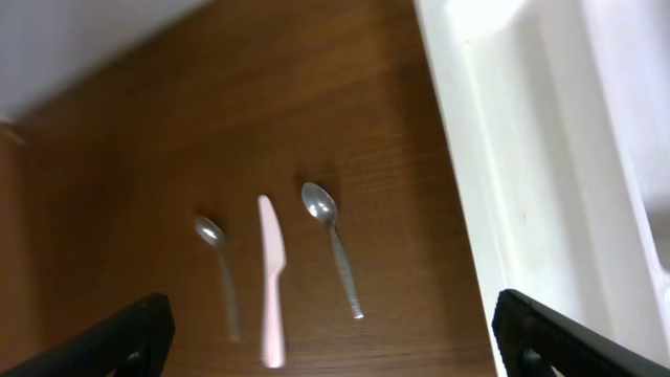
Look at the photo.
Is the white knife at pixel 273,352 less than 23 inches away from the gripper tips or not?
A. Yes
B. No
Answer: A
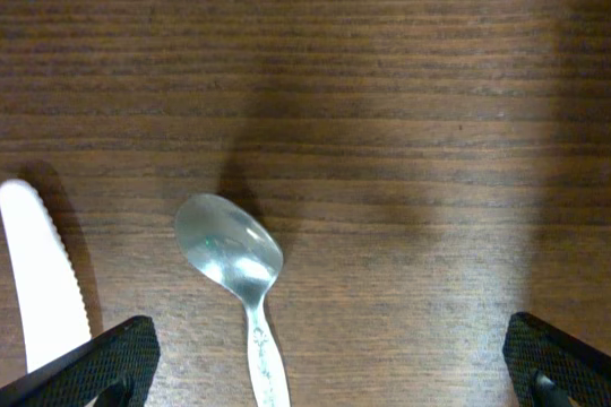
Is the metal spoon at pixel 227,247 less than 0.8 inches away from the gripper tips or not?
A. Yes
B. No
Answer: B
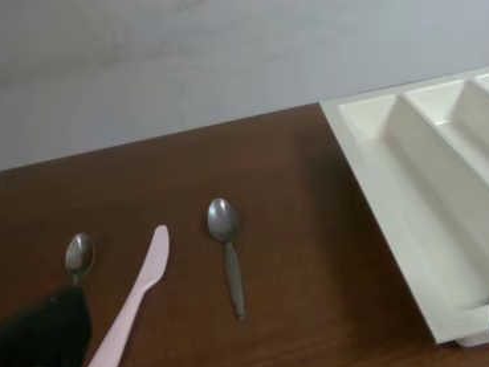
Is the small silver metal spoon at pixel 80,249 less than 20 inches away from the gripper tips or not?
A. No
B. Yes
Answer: B
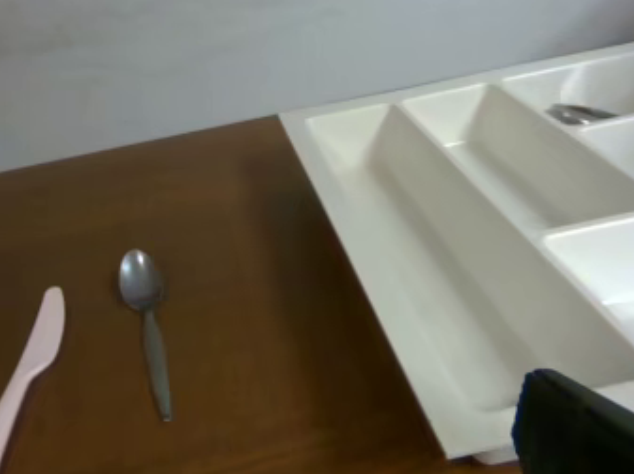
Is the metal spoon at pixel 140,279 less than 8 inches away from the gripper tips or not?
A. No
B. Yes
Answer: A
